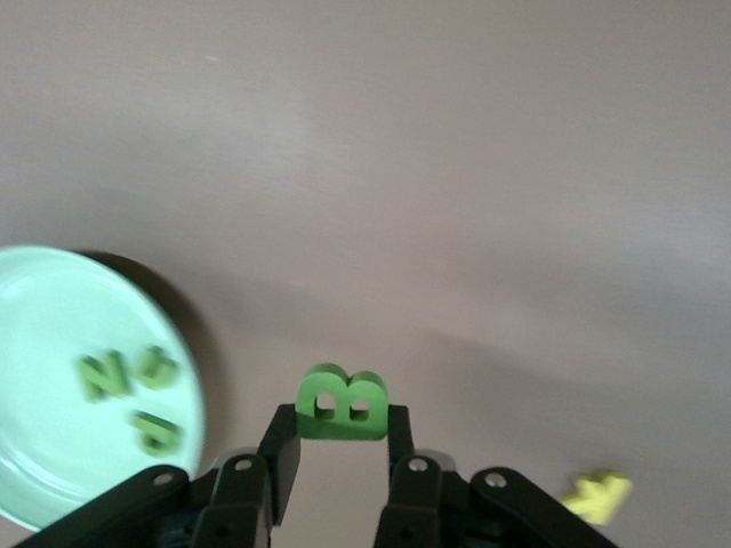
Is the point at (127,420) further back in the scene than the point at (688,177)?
yes
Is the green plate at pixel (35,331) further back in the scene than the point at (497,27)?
yes
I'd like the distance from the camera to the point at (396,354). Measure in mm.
Estimated at 269 mm.
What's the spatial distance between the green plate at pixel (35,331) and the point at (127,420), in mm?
It's about 87 mm.
